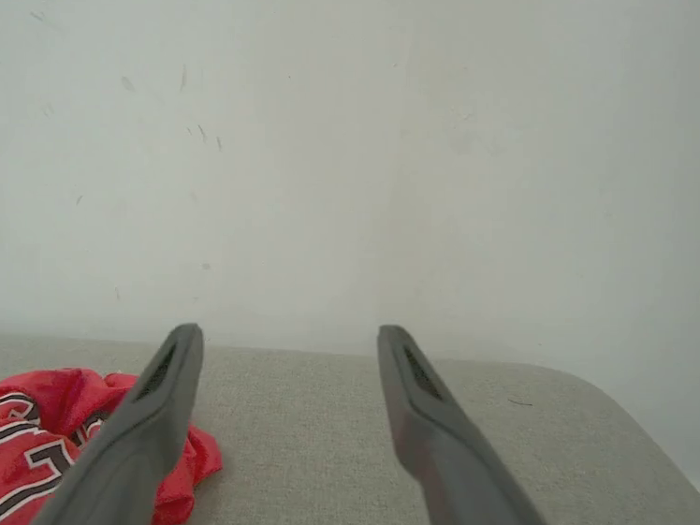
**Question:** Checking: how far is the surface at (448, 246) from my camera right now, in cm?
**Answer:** 55.9cm

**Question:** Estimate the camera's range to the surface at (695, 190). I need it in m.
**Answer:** 0.541m

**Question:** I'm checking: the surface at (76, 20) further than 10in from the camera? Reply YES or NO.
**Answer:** YES

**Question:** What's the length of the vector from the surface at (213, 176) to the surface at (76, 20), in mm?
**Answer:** 210mm

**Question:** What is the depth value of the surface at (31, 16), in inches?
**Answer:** 17.5in

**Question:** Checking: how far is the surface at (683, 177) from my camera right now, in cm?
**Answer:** 53.5cm

